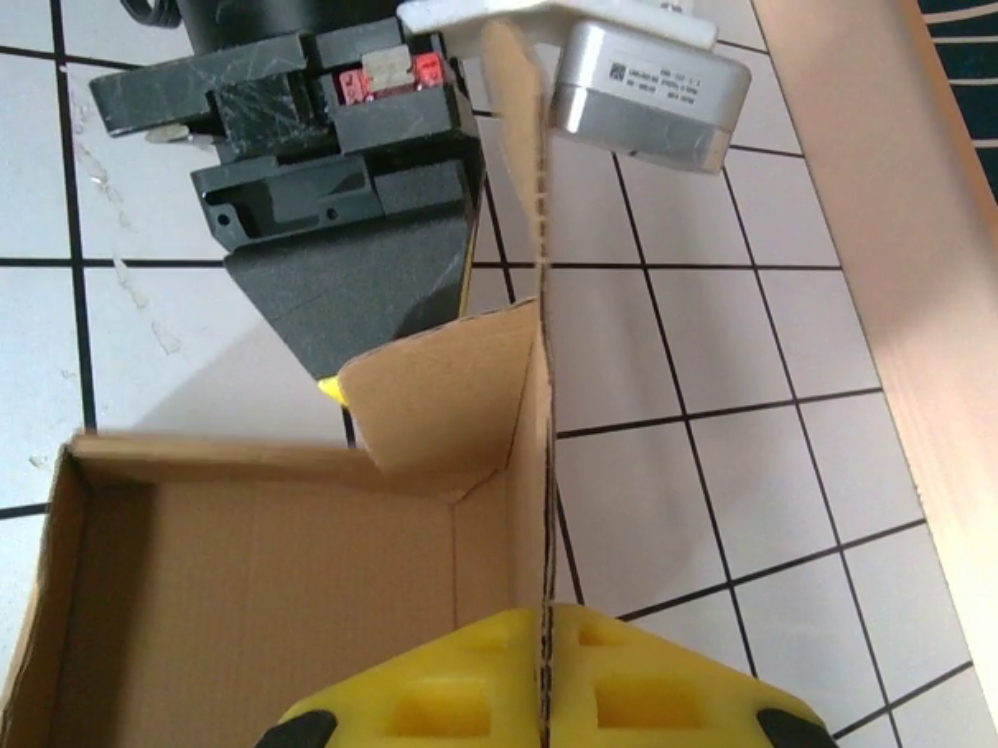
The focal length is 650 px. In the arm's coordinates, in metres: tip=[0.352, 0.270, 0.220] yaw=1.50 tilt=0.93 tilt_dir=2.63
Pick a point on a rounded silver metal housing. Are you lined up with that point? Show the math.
Rounded silver metal housing: at (593, 129)
Spot straight below the gripper: (294, 643)
Error right in the image ≈ 0.021 m
Error up in the image ≈ 0.108 m
Image right, in the arm's axes = (cos(yaw), sin(yaw)) = (cos(1.50), sin(1.50)) = (0.071, 0.997)
Image up, in the arm's axes = (-sin(yaw), cos(yaw)) = (-0.997, 0.071)
Move = error right × image right + error up × image up = 0.021 × (0.071, 0.997) + 0.108 × (-0.997, 0.071) = (-0.106, 0.029) m
New position = tip + move = (0.352, 0.270) + (-0.106, 0.029) = (0.246, 0.299) m
Distance to move = √((-0.106)² + 0.029²) = 0.110 m
Lined up (within 0.02 m)? 0.110 ≥ 0.02, so no
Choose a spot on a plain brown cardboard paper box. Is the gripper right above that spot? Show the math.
Plain brown cardboard paper box: at (247, 610)
Spot straight below the gripper: (294, 643)
Error right in the image ≈ -0.019 m
Error up in the image ≈ 0.013 m
Image right, in the arm's axes = (cos(yaw), sin(yaw)) = (cos(1.50), sin(1.50)) = (0.071, 0.997)
Image up, in the arm's axes = (-sin(yaw), cos(yaw)) = (-0.997, 0.071)
Move = error right × image right + error up × image up = -0.019 × (0.071, 0.997) + 0.013 × (-0.997, 0.071) = (-0.014, -0.018) m
New position = tip + move = (0.352, 0.270) + (-0.014, -0.018) = (0.338, 0.252) m
Distance to move = √((-0.014)² + (-0.018)²) = 0.023 m
Lined up (within 0.02 m)? 0.023 ≥ 0.02, so no
